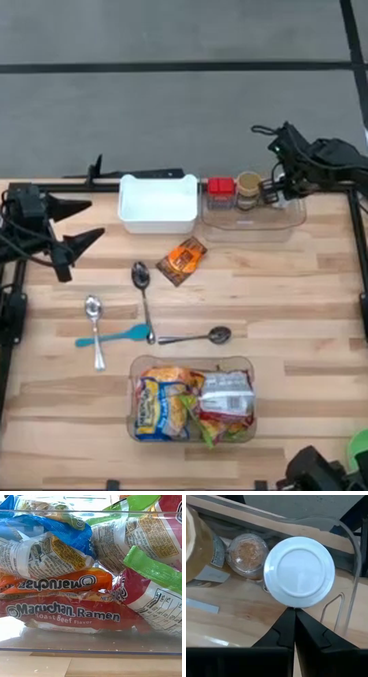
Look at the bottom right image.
(1) I'm curious how wide the white-lidded jar at pixel (300, 571) is.
[a] 0.4 cm
[b] 4.4 cm
[c] 2.0 cm
[d] 0.9 cm
Solution: [b]
(2) Along the viewing direction, how far away is the white-lidded jar at pixel (300, 571)?
[a] 5.2 cm
[b] 18.4 cm
[c] 9.8 cm
[d] 2.7 cm
Solution: [c]
(3) distance camera the small spice jar at pixel (248, 552)
[a] 15.3 cm
[b] 33.1 cm
Solution: [a]
